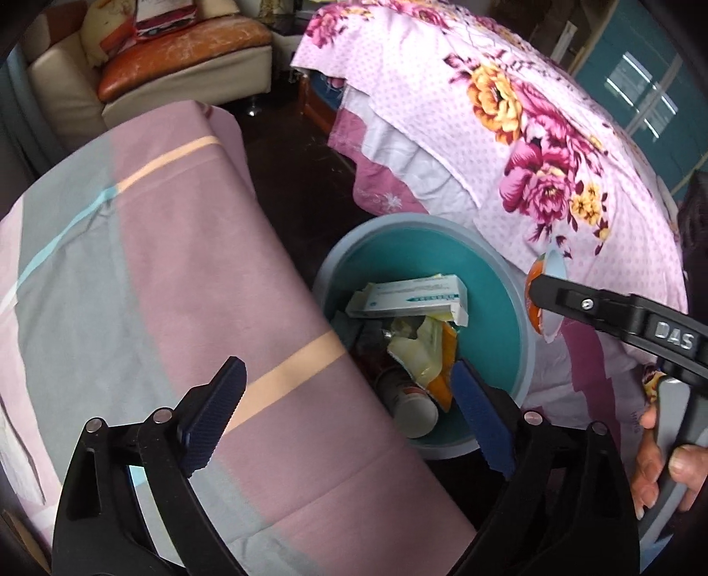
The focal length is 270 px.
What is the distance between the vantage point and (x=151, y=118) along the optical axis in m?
0.205

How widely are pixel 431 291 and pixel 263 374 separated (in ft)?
0.713

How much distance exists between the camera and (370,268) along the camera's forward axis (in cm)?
31.1

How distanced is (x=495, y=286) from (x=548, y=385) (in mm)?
225

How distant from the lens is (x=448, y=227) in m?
0.274

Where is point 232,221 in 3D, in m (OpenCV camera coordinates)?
(-0.077, -0.045, 0.168)

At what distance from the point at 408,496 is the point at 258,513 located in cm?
8.6

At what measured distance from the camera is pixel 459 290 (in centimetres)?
29.0

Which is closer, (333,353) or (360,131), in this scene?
(333,353)

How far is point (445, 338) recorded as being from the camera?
0.304 metres

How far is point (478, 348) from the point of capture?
0.323m

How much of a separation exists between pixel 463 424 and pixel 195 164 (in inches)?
13.45

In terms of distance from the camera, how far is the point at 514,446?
0.057 meters

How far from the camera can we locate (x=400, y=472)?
0.418 ft

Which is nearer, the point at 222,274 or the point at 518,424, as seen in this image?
the point at 518,424

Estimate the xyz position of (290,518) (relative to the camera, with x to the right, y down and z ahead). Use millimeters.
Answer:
(-31, 125, 107)

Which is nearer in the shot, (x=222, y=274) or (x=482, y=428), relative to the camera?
(x=482, y=428)

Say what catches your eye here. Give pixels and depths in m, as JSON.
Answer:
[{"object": "striped pink-and-grey bedspread", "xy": [132, 274], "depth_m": 0.141}, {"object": "paper cup", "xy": [410, 408], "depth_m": 0.227}, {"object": "crumpled yellowish wrapper", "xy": [421, 349], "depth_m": 0.260}, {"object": "flowery pink quilt", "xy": [530, 145], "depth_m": 0.233}, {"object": "white medicine box", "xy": [410, 298], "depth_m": 0.298}, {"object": "bin", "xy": [508, 284], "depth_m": 0.266}]
